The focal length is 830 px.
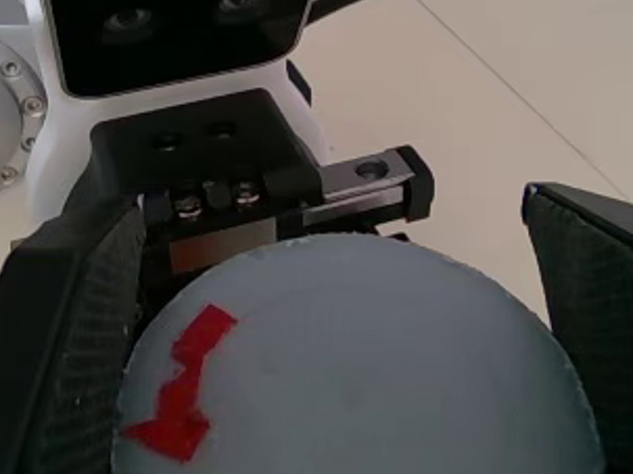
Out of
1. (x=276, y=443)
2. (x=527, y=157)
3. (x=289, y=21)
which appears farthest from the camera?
(x=527, y=157)

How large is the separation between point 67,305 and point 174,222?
65 mm

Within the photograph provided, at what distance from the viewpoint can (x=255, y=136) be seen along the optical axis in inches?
5.74

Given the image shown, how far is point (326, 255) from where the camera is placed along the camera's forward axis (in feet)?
0.31

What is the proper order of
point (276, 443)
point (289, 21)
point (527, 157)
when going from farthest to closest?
point (527, 157) → point (289, 21) → point (276, 443)

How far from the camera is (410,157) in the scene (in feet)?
0.52

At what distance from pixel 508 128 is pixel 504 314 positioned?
0.36 metres

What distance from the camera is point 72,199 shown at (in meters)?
0.16

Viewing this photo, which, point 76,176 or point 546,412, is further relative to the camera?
point 76,176

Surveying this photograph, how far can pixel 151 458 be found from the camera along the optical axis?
7.9 centimetres

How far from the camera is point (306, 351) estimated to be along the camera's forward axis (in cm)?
8.6

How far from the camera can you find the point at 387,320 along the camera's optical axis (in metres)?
0.09

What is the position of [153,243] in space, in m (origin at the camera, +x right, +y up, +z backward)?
(-0.027, -0.001, -0.136)

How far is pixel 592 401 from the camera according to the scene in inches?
3.51

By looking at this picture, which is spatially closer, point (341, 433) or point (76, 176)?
point (341, 433)

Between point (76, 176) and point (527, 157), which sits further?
point (527, 157)

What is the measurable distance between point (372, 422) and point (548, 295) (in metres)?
0.03

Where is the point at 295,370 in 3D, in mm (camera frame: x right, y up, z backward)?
(-2, -13, -84)

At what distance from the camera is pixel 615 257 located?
8.3 cm

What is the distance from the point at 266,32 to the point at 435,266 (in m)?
0.06

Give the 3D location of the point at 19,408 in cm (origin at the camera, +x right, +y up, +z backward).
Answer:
(-2.2, -1.3, -6.3)

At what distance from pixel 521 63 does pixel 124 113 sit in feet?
1.22

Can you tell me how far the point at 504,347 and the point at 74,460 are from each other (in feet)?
0.14
